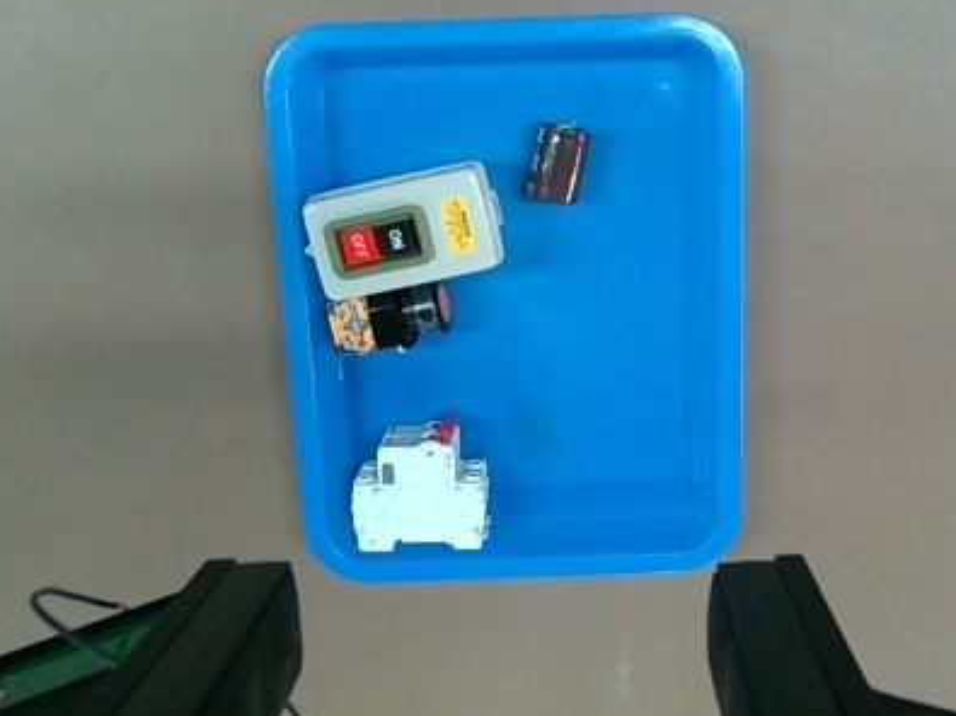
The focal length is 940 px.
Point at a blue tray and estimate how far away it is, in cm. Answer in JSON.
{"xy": [586, 366], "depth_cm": 57.8}
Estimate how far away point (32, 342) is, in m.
0.570
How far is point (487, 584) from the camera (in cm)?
60.7
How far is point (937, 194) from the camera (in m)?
0.559
